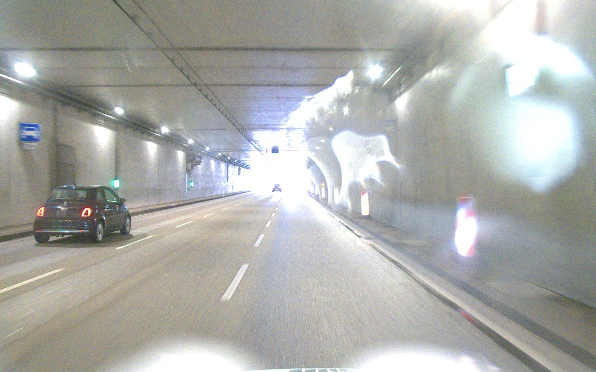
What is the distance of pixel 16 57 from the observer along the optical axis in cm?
1438

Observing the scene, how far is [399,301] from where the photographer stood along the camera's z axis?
22.5 ft

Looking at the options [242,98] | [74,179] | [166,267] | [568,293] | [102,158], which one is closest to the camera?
[568,293]

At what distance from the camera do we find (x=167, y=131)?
32731 millimetres

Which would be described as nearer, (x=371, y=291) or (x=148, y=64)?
(x=371, y=291)

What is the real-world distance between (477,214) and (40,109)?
615 inches

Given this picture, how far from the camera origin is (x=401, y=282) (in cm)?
805

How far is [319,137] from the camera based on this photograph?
134 feet

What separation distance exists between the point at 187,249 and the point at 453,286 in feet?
22.4

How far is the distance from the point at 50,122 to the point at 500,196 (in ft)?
54.0

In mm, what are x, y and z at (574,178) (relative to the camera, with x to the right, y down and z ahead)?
(3448, -52, 6375)

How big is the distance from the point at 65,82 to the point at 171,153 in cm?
1965

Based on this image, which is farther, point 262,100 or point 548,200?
point 262,100

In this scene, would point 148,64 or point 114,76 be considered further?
point 114,76

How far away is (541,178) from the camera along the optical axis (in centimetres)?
725

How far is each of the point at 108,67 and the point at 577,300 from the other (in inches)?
559

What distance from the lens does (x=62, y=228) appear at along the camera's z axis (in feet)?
38.6

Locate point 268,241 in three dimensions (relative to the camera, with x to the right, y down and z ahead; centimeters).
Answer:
(-97, 159, 1419)

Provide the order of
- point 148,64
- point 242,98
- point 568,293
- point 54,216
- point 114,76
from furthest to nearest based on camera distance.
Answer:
1. point 242,98
2. point 114,76
3. point 148,64
4. point 54,216
5. point 568,293

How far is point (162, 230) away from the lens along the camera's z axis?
17.4 metres

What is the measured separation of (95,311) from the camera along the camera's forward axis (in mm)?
6177

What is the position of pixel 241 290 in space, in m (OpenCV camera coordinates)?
(-0.91, 1.54, 7.50)

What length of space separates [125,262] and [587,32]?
29.0 ft
